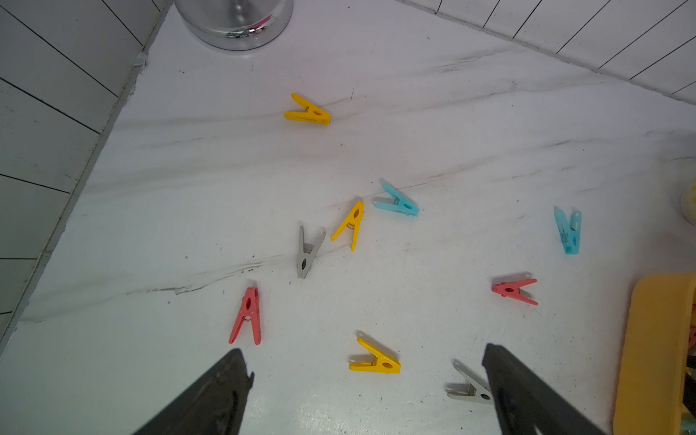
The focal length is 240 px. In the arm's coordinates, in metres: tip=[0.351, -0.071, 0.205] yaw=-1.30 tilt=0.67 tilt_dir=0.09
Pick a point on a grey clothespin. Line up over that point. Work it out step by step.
Grey clothespin: pixel (308, 251)
Spot straight below the gripper: (335, 296)
Error right in the image ≈ -0.032 m
Error up in the image ≈ 0.048 m
Image right, in the arm's axes = (cos(yaw), sin(yaw)) = (cos(-1.30), sin(-1.30)) = (0.267, -0.964)
Image up, in the arm's axes = (-sin(yaw), cos(yaw)) = (0.964, 0.267)
Move = error right × image right + error up × image up = -0.032 × (0.267, -0.964) + 0.048 × (0.964, 0.267) = (0.038, 0.044) m
Goal = tip + move = (0.351, -0.071) + (0.038, 0.044) = (0.389, -0.027) m
Distance to move = √(0.038² + 0.044²) = 0.058 m
Lined up to begin with (within 0.02 m)? 0.058 ≥ 0.02, so no
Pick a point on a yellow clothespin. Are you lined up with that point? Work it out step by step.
Yellow clothespin: pixel (351, 222)
Spot straight below the gripper: (335, 296)
Error right in the image ≈ 0.019 m
Error up in the image ≈ 0.080 m
Image right, in the arm's axes = (cos(yaw), sin(yaw)) = (cos(-1.30), sin(-1.30)) = (0.267, -0.964)
Image up, in the arm's axes = (-sin(yaw), cos(yaw)) = (0.964, 0.267)
Move = error right × image right + error up × image up = 0.019 × (0.267, -0.964) + 0.080 × (0.964, 0.267) = (0.082, 0.003) m
Goal = tip + move = (0.351, -0.071) + (0.082, 0.003) = (0.433, -0.068) m
Distance to move = √(0.082² + 0.003²) = 0.082 m
Lined up (within 0.02 m)? 0.082 ≥ 0.02, so no
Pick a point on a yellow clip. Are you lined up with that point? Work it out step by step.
Yellow clip: pixel (313, 115)
Spot straight below the gripper: (335, 296)
Error right in the image ≈ -0.031 m
Error up in the image ≈ 0.208 m
Image right, in the arm's axes = (cos(yaw), sin(yaw)) = (cos(-1.30), sin(-1.30)) = (0.267, -0.964)
Image up, in the arm's axes = (-sin(yaw), cos(yaw)) = (0.964, 0.267)
Move = error right × image right + error up × image up = -0.031 × (0.267, -0.964) + 0.208 × (0.964, 0.267) = (0.192, 0.085) m
Goal = tip + move = (0.351, -0.071) + (0.192, 0.085) = (0.543, 0.014) m
Distance to move = √(0.192² + 0.085²) = 0.210 m
Lined up (within 0.02 m)? 0.210 ≥ 0.02, so no
